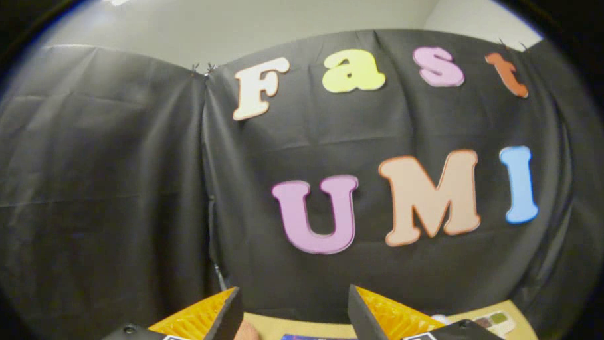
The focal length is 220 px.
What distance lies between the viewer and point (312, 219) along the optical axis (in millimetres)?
730

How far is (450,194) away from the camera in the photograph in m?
0.568

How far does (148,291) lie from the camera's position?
48.0 cm

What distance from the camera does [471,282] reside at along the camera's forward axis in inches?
19.34

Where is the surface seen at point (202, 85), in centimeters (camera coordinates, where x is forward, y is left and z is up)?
(99.9, 51.4, 54.0)

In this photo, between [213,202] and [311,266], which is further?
[213,202]

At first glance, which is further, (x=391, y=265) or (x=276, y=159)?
(x=276, y=159)

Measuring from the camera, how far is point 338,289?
2.174ft

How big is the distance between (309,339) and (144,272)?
590 mm

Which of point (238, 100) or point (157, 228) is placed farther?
point (238, 100)

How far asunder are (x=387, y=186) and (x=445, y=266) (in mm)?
380

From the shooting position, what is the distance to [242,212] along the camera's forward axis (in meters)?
0.837

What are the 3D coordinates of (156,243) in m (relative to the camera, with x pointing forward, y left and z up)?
(0.599, 0.515, -0.270)

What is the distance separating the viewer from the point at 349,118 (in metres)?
0.721

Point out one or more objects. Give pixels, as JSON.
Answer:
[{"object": "small card", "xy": [492, 322]}]

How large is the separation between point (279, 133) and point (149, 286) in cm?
79.5

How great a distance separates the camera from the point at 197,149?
2.937ft

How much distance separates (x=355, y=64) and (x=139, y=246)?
1.083 m
